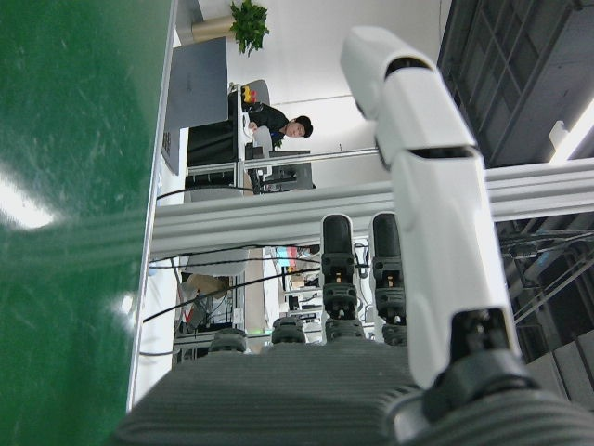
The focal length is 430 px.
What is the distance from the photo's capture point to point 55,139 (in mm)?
236

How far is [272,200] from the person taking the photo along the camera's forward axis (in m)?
0.546

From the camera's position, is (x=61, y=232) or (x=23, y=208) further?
(x=61, y=232)

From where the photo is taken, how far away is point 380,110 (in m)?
0.195

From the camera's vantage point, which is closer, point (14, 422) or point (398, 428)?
point (398, 428)

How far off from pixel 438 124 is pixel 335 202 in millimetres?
364

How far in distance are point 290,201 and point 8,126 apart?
0.366 m

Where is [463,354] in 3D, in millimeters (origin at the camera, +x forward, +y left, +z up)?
(95, -37, -28)

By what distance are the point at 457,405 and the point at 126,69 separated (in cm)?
36.0

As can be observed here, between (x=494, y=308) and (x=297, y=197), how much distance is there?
429 mm

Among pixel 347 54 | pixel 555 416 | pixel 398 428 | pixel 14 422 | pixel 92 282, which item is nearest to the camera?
pixel 398 428

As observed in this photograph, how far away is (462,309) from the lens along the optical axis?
0.114 m

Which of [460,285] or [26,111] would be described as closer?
[460,285]

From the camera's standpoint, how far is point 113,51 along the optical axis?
0.329 meters

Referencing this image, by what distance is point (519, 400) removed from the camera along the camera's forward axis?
12.7cm

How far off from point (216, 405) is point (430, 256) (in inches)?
3.16

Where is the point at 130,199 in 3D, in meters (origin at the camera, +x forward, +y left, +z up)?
(0.337, 0.131, 0.021)

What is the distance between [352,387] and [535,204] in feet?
1.584

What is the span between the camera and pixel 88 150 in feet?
0.900

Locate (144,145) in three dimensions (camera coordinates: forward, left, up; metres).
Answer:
(0.380, 0.136, 0.071)

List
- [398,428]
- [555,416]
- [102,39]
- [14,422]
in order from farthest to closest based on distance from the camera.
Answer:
[102,39]
[14,422]
[555,416]
[398,428]

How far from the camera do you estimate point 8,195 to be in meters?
0.195

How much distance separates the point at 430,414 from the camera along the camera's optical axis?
94mm
